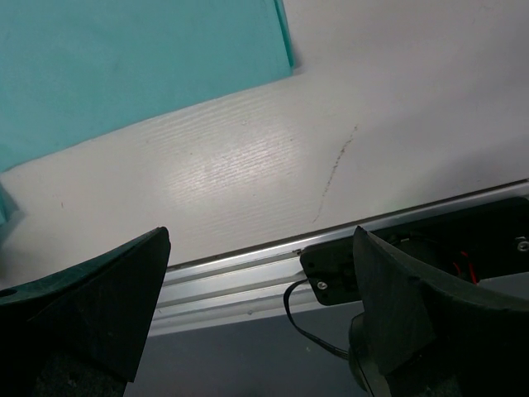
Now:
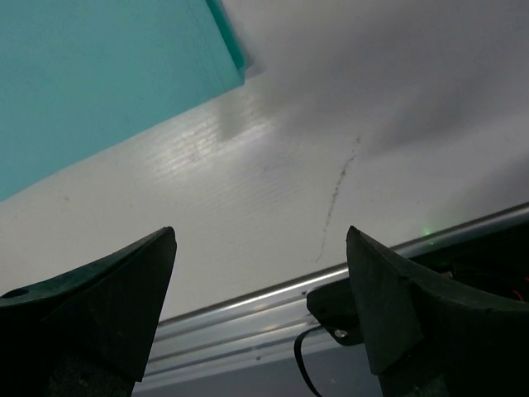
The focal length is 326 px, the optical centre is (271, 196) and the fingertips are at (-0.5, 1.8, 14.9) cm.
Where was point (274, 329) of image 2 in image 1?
[267, 284]
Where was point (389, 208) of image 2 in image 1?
[371, 184]
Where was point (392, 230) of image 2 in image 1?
[371, 204]
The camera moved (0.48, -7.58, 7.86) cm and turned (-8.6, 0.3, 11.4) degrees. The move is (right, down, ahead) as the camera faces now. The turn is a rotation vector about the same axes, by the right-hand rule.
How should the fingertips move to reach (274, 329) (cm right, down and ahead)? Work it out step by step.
Same point in image 1: (267, 284)
Lens distortion: small
Without the rotation = (267, 284) rotated by (8.6, -0.3, -11.4) degrees = (278, 233)
Disparity in y = 233 - 329 = -96 px
Pixels from centre = 233 - 196 = 37 px
Depth = (focal length * move down - pixels from centre * move ahead) / disparity = (326 * (-7.58) - 37 * 7.86) / (-96) = (-2471.08 - 290.82) / (-96) = -2761.9 / (-96) = 28.8 cm
Right of the camera = (x - centre x) * depth / focal length = (274 - 271) * 28.8 / 326 = 0.3 cm
Down from the camera = (y - centre y) * depth / focal length = (329 - 196) * 28.8 / 326 = 11.7 cm
Offset = (right, down, depth) - fingertips = (0.3, 11.7, 28.8) - (-0.5, 1.8, 14.9) = (0.8, 9.9, 13.9) cm
Would closing now pinch that exact spot? no
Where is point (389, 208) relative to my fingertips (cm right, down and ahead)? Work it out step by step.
Same point in image 1: (371, 184)
Lens distortion: small
Without the rotation = (371, 184) rotated by (8.6, -0.3, -11.4) degrees = (362, 115)
Disparity in y = 115 - 208 = -93 px
Pixels from centre = 115 - 196 = -81 px
Depth = (focal length * move down - pixels from centre * move ahead) / disparity = (326 * (-7.58) - (-81) * 7.86) / (-93) = (-2471.08 - (-636.66)) / (-93) = -1834.42 / (-93) = 19.7 cm
Right of the camera = (x - centre x) * depth / focal length = (389 - 271) * 19.7 / 326 = 7.1 cm
Down from the camera = (y - centre y) * depth / focal length = (208 - 196) * 19.7 / 326 = 0.7 cm
Offset = (right, down, depth) - fingertips = (7.1, 0.7, 19.7) - (-0.5, 1.8, 14.9) = (7.6, -1.1, 4.8) cm
Would closing now pinch that exact spot? no
